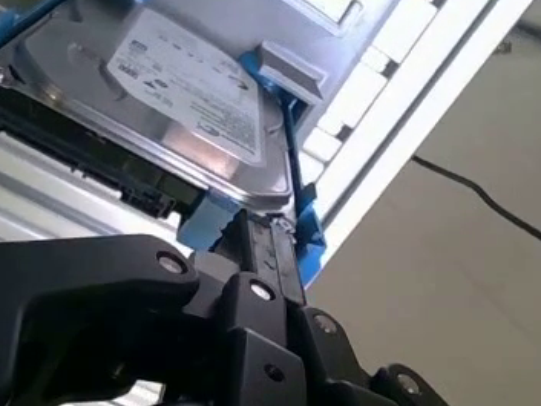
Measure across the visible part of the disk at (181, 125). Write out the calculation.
Actual size ~ 9.3 cm
Endpoints: (13, 39), (289, 180)
Apparent size = sqrt((289 - 13)**2 + (180 - 39)**2) = 310 px
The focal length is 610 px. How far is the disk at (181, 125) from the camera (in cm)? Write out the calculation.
Distance from the camera = focal length * actual size / apparent size = 610 * 9.3 / 310 = 18.3 cm
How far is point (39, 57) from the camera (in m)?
0.172
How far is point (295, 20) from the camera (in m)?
0.299
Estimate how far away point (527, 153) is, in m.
1.143
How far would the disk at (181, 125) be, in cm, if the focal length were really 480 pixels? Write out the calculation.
Distance from the camera = focal length * actual size / apparent size = 480 * 9.3 / 310 = 14.4 cm
